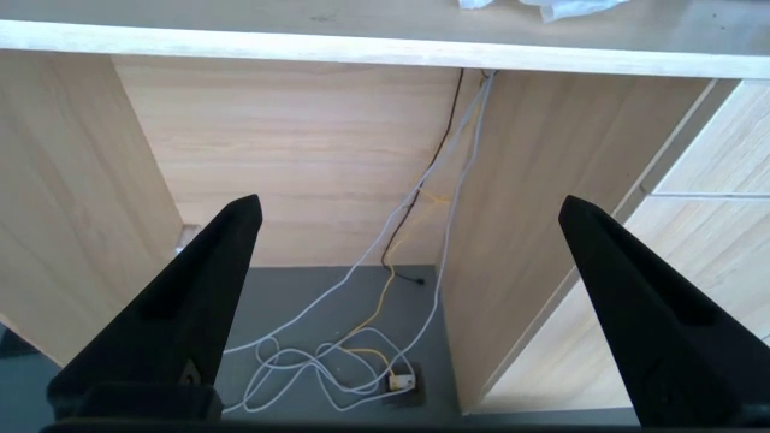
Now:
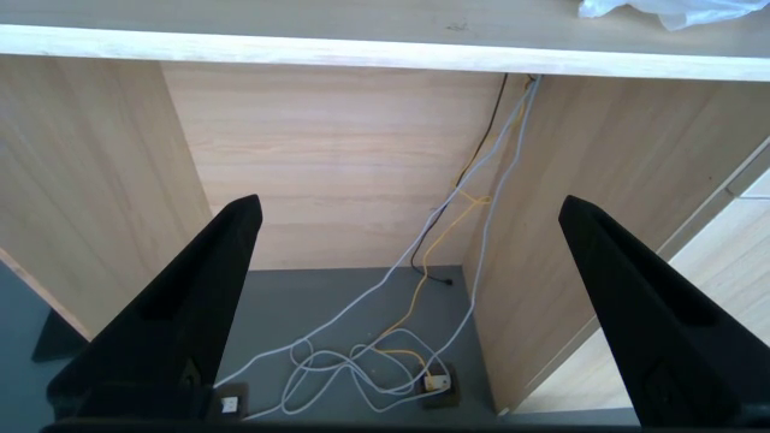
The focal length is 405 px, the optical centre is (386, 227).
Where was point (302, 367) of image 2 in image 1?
[267, 365]
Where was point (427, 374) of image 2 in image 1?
[391, 373]
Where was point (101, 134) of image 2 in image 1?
[34, 128]
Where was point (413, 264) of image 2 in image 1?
[383, 263]
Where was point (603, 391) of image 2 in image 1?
[563, 390]
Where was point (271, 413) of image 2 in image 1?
[233, 410]
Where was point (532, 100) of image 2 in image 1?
[486, 97]
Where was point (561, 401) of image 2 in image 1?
[522, 400]
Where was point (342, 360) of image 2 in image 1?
[307, 358]
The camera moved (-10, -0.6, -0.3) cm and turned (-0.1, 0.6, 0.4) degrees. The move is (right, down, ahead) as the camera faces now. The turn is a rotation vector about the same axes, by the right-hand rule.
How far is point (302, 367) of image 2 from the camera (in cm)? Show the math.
Match in image 1: (267, 365)
Lens distortion: small
Corrected for the turn = (267, 365) rotated by (0.1, -0.6, -0.4) degrees = (263, 365)
Parallax in x = 263 − 302 = -39 px
Pixels from centre = 263 − 386 = -123 px
Depth = (focal length × move right − pixels from centre × move ahead) ÷ parallax = (405 × (-10) − (-123) × (-0.3)) ÷ (-39) = (-4050 − 36.9) ÷ (-39) = -4086.9 ÷ (-39) = 104.8 cm
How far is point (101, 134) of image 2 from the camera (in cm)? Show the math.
Match in image 1: (34, 128)
Lens distortion: small
Corrected for the turn = (34, 128) rotated by (0.1, -0.6, -0.4) degrees = (26, 129)
Parallax in x = 26 − 101 = -75 px
Pixels from centre = 26 − 386 = -360 px
Depth = (focal length × move right − pixels from centre × move ahead) ÷ parallax = (405 × (-10) − (-360) × (-0.3)) ÷ (-75) = (-4050 − 108) ÷ (-75) = -4158 ÷ (-75) = 55.4 cm
